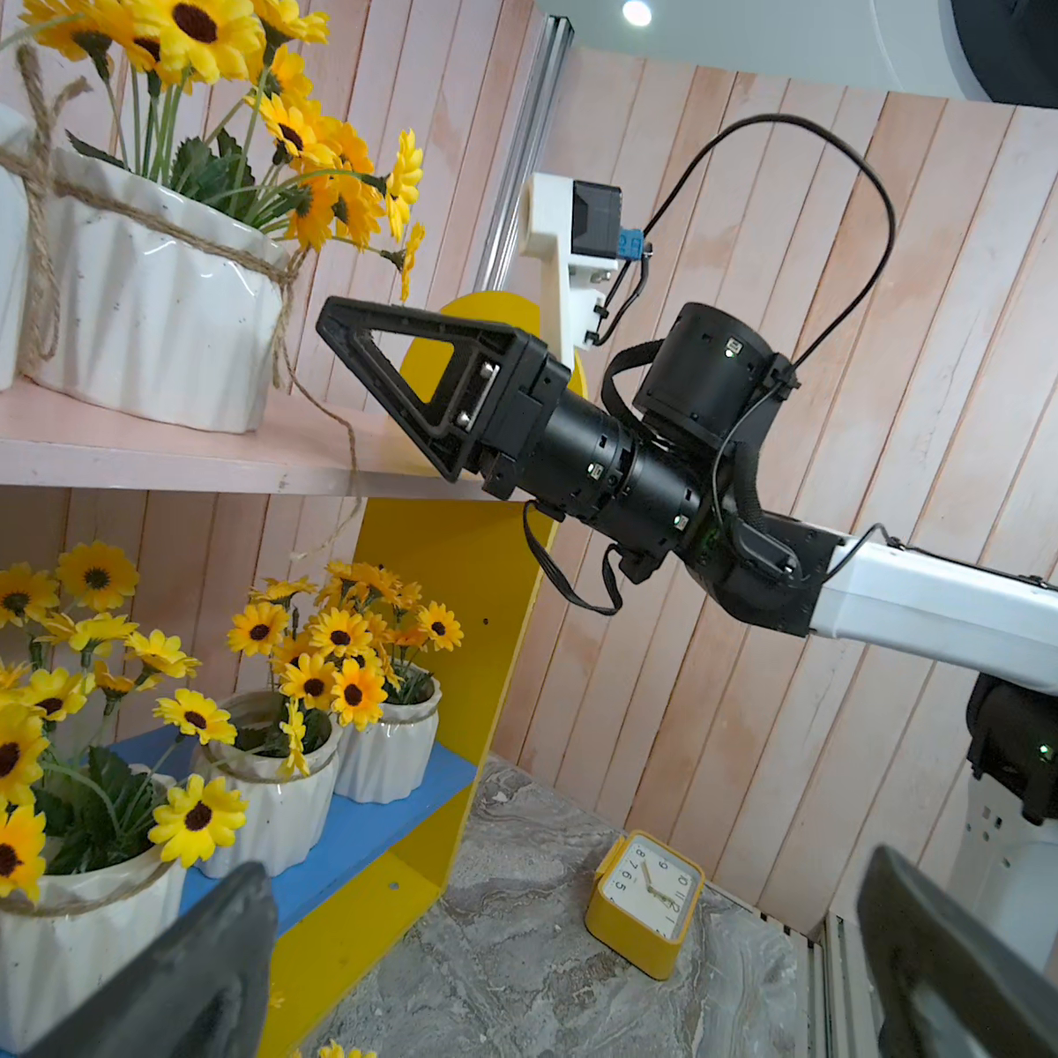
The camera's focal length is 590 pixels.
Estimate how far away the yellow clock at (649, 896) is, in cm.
66.2
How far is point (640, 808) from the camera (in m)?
0.858
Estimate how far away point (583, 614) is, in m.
0.877
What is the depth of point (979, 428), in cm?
68.3
